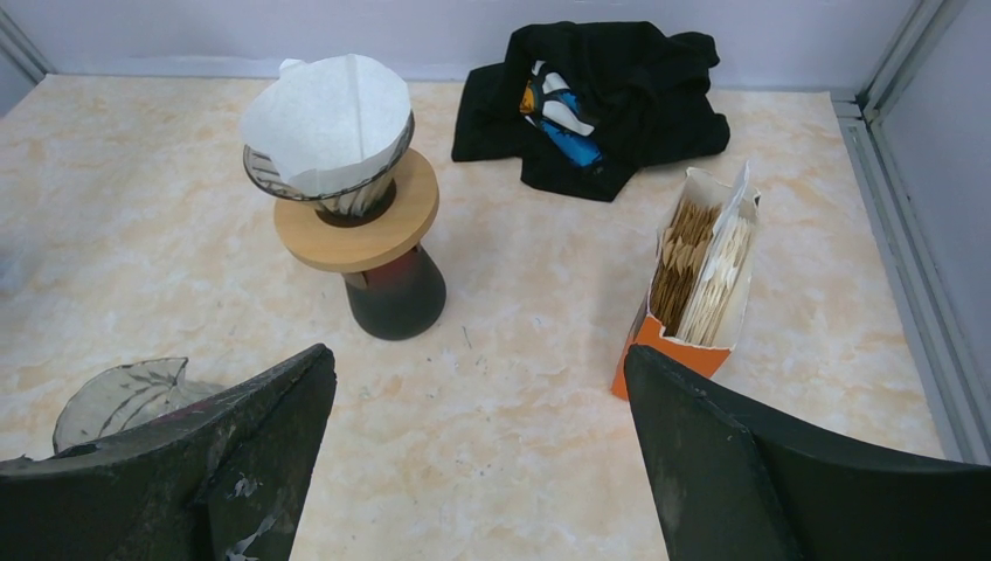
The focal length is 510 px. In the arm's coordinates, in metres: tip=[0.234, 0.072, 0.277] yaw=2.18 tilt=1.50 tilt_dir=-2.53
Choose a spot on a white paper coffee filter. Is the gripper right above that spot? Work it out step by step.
White paper coffee filter: at (325, 119)
Where the gripper would land: (520, 530)
Offset right in the image: about -0.118 m
Offset up in the image: about 0.222 m
Image right, in the arm's axes = (cos(yaw), sin(yaw)) = (cos(2.18), sin(2.18)) = (-0.572, 0.820)
Image up, in the arm's axes = (-sin(yaw), cos(yaw)) = (-0.820, -0.572)
Move = offset right * image right + offset up * image up = -0.118 * (-0.572, 0.820) + 0.222 * (-0.820, -0.572) = (-0.115, -0.224) m
Goal = tip + move = (0.234, 0.072) + (-0.115, -0.224) = (0.119, -0.152) m
Distance to move = sqrt((-0.115)^2 + (-0.224)^2) = 0.252 m
Lined up (within 0.02 m)? 0.252 >= 0.02, so no
